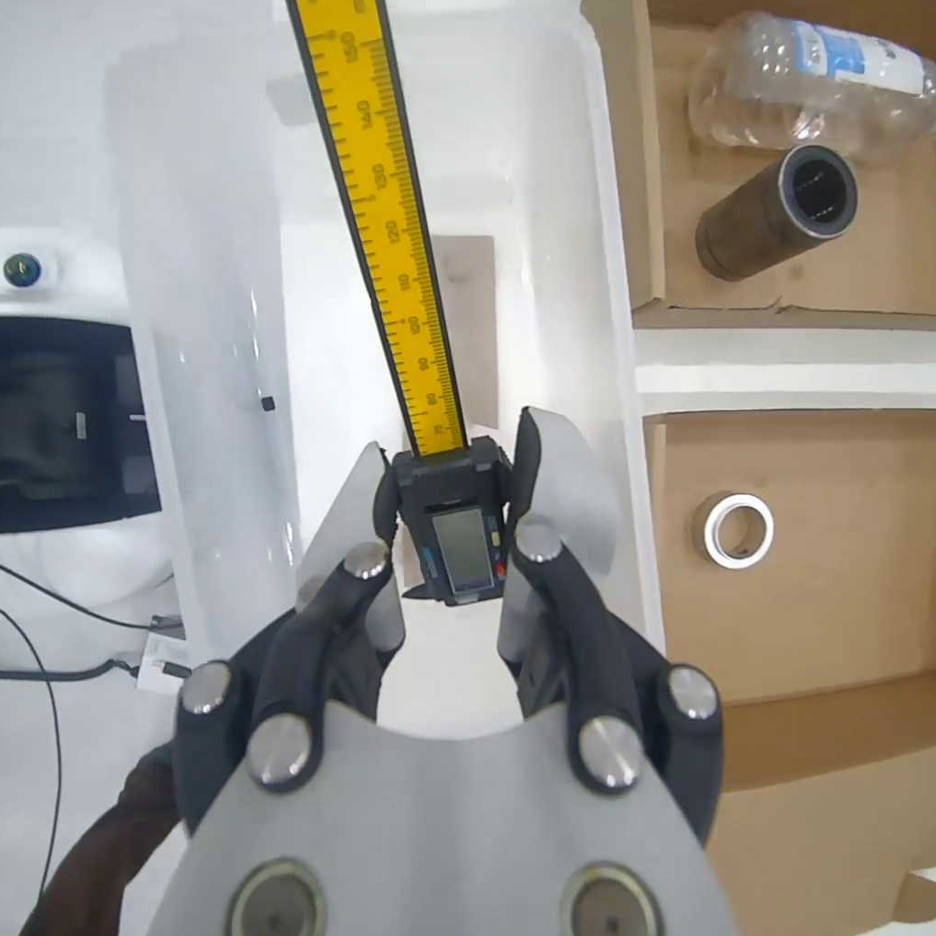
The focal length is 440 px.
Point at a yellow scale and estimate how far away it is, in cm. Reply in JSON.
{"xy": [343, 30], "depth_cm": 7.3}
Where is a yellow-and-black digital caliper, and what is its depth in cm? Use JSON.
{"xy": [452, 484], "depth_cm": 12.1}
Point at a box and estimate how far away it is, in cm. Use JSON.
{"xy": [870, 659], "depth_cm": 30.7}
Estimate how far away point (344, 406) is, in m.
0.261
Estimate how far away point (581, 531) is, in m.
0.095
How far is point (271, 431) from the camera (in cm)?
25.8
